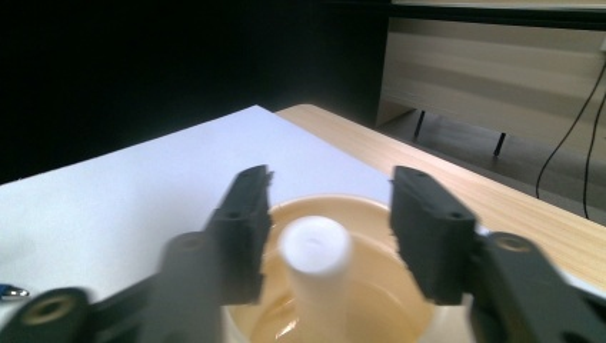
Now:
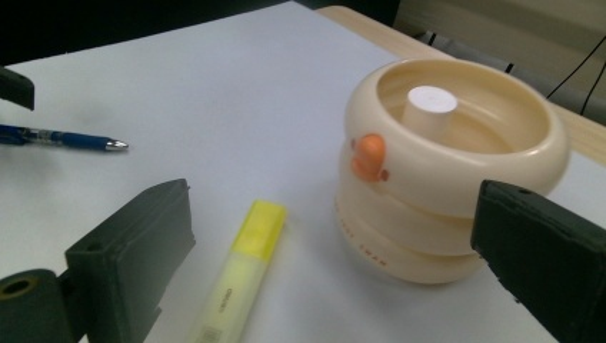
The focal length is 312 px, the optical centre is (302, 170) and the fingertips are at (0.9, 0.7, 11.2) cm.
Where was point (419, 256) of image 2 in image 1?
out of view
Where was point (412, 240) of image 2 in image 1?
out of view
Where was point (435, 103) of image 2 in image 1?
[313, 252]
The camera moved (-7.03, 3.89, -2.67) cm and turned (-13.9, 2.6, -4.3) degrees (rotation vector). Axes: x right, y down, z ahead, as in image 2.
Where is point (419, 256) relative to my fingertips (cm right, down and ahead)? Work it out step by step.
Match in image 1: out of view, so can't triangulate
Estimated depth: about 16.3 cm
Right of the camera = (x - centre x) * depth / focal length = (419 - 302) * 16.3 / 312 = 6.1 cm
Down from the camera = (y - centre y) * depth / focal length = (256 - 170) * 16.3 / 312 = 4.5 cm
From the fingertips = (right, down, depth) - fingertips = (6.1, 4.5, 16.3) - (0.9, 0.7, 11.2) = (5.2, 3.8, 5.1) cm
Between the fingers? no
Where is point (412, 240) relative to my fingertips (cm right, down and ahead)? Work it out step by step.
Match in image 1: out of view, so can't triangulate
Estimated depth: about 15.3 cm
Right of the camera = (x - centre x) * depth / focal length = (412 - 302) * 15.3 / 312 = 5.4 cm
Down from the camera = (y - centre y) * depth / focal length = (240 - 170) * 15.3 / 312 = 3.4 cm
From the fingertips = (right, down, depth) - fingertips = (5.4, 3.4, 15.3) - (0.9, 0.7, 11.2) = (4.5, 2.7, 4.1) cm
Between the fingers? no
